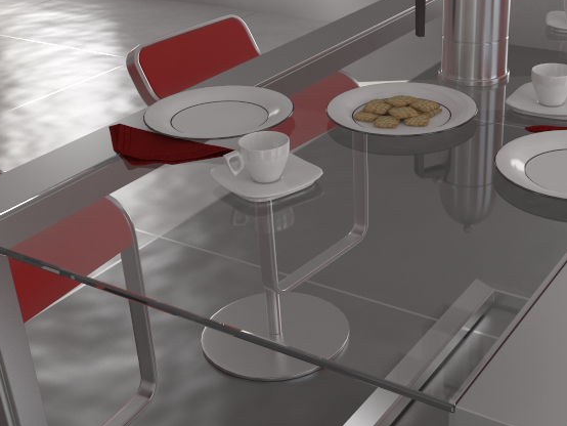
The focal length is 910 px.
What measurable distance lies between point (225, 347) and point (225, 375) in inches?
4.4

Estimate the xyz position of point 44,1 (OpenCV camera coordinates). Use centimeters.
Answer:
(-162, -144, 635)

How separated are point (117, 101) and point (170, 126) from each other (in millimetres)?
3226

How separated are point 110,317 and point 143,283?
1853mm

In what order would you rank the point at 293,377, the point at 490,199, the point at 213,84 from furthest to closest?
the point at 293,377
the point at 213,84
the point at 490,199

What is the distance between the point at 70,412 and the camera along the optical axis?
2.34 metres

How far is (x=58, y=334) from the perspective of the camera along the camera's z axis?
8.75 feet

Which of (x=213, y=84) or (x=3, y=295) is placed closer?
(x=3, y=295)

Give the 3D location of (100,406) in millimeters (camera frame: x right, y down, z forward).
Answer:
(-468, 497, 2356)

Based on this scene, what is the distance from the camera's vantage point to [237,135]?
1.23 metres

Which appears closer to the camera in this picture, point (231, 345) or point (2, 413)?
point (2, 413)

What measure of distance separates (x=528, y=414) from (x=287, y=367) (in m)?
1.75

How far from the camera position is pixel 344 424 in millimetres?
2205

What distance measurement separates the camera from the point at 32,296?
5.06 feet

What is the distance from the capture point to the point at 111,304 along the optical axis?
9.17 feet

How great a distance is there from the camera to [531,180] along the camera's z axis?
108cm

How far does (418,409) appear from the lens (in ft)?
7.39

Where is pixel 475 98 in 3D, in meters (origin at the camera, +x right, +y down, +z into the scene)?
(0.29, -0.17, 1.35)

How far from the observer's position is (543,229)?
0.98m

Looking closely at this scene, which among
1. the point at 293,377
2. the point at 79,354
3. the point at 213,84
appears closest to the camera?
the point at 213,84

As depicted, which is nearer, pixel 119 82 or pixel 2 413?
pixel 2 413

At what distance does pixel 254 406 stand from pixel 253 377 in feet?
0.35

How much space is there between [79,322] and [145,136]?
5.13ft
